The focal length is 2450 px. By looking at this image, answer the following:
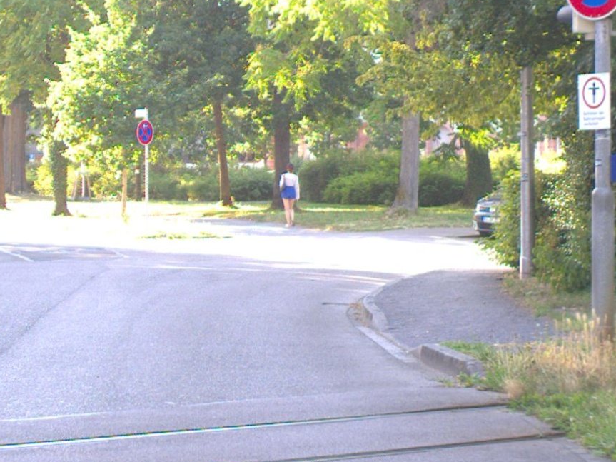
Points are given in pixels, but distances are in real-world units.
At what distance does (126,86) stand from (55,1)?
11.2 m

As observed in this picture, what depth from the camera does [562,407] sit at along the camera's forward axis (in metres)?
14.7

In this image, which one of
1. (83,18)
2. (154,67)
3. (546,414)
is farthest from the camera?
(83,18)

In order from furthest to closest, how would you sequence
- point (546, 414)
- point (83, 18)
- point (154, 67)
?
point (83, 18), point (154, 67), point (546, 414)

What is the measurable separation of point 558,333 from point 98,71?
45669 millimetres

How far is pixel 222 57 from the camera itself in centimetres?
7447

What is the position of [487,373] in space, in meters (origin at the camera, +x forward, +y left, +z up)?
(16.88, -1.23, -0.97)

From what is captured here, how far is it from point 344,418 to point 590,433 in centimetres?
189

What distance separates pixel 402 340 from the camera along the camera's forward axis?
72.2ft

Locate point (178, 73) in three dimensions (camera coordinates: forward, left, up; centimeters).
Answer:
(7564, 402, 487)

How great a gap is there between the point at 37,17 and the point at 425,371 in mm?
58977

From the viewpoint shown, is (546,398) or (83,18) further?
(83,18)

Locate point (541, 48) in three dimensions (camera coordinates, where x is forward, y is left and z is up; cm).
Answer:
(2794, -266, 207)

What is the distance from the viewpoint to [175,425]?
45.8ft

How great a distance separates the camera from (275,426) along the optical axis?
14136 millimetres

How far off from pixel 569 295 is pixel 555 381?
31.0 ft

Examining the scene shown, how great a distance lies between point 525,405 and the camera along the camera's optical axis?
50.1 feet

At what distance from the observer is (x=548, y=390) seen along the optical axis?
1598 cm

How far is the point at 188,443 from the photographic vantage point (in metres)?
13.1

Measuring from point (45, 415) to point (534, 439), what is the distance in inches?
116

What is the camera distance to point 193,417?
47.3 feet

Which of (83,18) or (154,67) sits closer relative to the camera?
(154,67)
